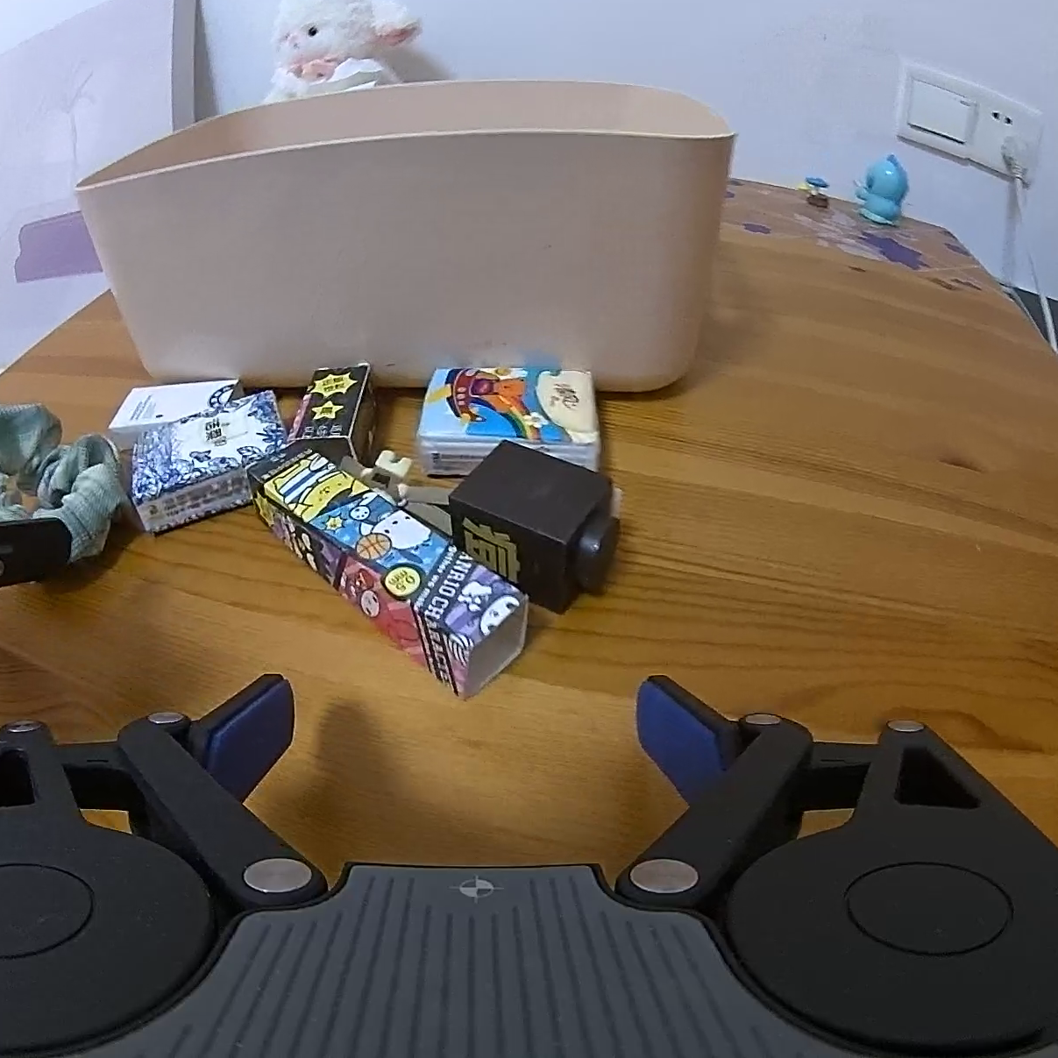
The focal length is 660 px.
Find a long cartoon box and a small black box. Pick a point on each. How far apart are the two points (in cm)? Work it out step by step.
Long cartoon box: at (462, 621), depth ≈ 17.2 cm
Small black box: at (535, 517), depth ≈ 18.7 cm
Difference across the image ≈ 3.4 cm
Depth difference = 18.7 - 17.2 = 1.5 cm
Distance = √(difference across the image² + depth difference²) = √(3.4² + 1.5²) = 3.7 cm
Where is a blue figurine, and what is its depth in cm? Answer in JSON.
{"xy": [885, 181], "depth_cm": 47.1}
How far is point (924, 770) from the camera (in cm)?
7.5
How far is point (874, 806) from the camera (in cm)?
6.4
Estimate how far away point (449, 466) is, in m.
0.241
